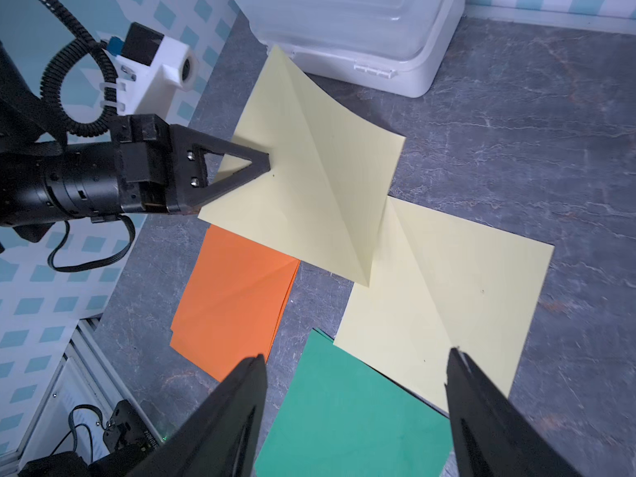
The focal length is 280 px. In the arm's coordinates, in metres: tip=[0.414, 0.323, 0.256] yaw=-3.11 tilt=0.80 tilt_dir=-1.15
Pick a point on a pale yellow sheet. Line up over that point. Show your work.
Pale yellow sheet: at (309, 209)
Going straight down, the gripper lands at: (429, 327)
Gap right in the image ≈ -0.095 m
Gap up in the image ≈ 0.107 m
Image right, in the arm's axes = (cos(yaw), sin(yaw)) = (cos(-3.11), sin(-3.11)) = (-1.000, -0.032)
Image up, in the arm's axes = (-sin(yaw), cos(yaw)) = (0.032, -1.000)
Move = gap right * image right + gap up * image up = -0.095 * (-1.000, -0.032) + 0.107 * (0.032, -1.000) = (0.098, -0.104) m
Target = tip + move = (0.414, 0.323) + (0.098, -0.104) = (0.512, 0.219) m
Distance to move = sqrt(0.098^2 + (-0.104)^2) = 0.143 m
Lined up already (within 0.02 m)? 0.143 >= 0.02, so no
